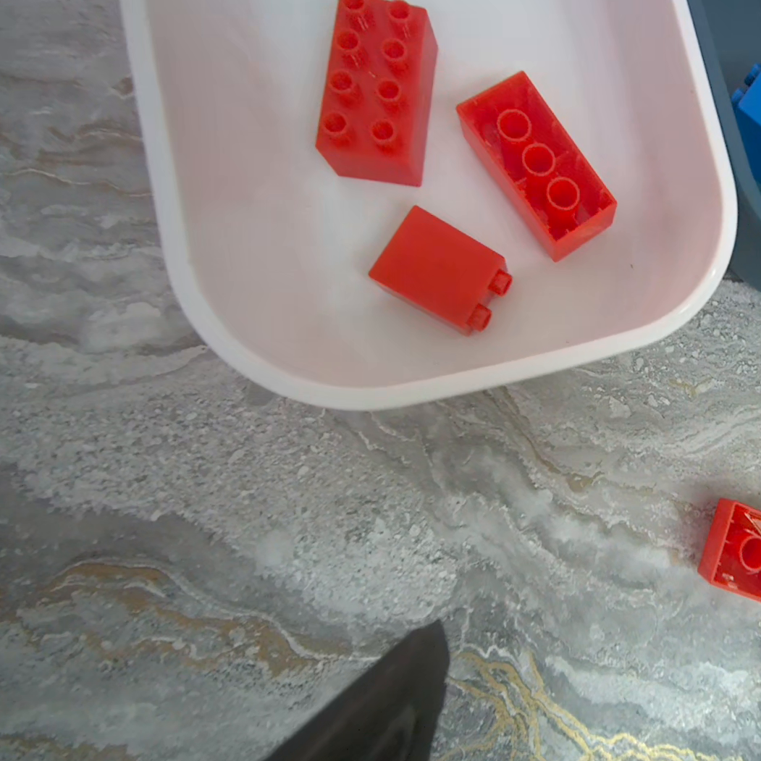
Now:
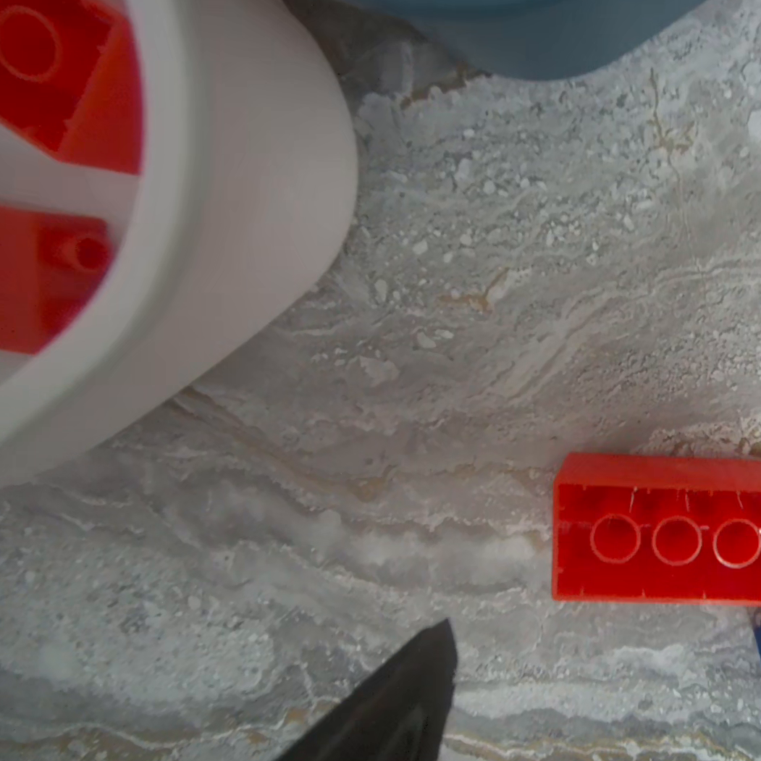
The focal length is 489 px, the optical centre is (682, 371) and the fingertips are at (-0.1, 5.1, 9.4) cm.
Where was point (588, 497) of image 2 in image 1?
[746, 519]
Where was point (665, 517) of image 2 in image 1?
out of view
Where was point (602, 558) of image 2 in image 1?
[743, 564]
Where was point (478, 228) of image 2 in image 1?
[703, 350]
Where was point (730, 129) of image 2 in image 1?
out of view
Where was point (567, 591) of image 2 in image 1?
[719, 579]
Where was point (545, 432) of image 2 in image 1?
[703, 481]
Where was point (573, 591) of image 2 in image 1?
[722, 581]
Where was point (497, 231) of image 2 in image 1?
[713, 356]
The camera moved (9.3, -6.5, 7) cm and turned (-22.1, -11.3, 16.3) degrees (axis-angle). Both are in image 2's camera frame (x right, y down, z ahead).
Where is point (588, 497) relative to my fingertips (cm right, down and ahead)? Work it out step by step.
Same point in image 1: (746, 519)
Lens distortion: small
With the camera's turn undone = (746, 519) rotated by (22.1, 11.3, -16.3) degrees = (857, 292)
Shift in x = 857 - 588 = 269 px
Pixels from centre = 857 - 682 = 175 px
Depth = (focal length · move right - pixels from centre · move ahead) / shift = (489 · 9.3 - 175 · 7) / 269 = (4547.7 - 1225) / 269 = 3322.7 / 269 = 12.4 cm
Right of the camera ≈ -2.4 cm
Down from the camera ≈ 3.0 cm
From the fingertips = (right, down, depth) - fingertips = (-2.4, 3.0, 12.4) - (-0.1, 5.1, 9.4) = (-2.3, -2.1, 3.0) cm
Would closing now pinch that exact spot? no
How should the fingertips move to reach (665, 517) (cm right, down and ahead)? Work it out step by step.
Same point in image 1: out of view, so can't triangulate
Depth ≈ 12.7 cm
Right of the camera ≈ -0.4 cm
Down from the camera ≈ 3.5 cm
From the fingertips = (right, down, depth) - fingertips = (-0.4, 3.5, 12.7) - (-0.1, 5.1, 9.4) = (-0.3, -1.6, 3.3) cm
Would closing now pinch that exact spot? no
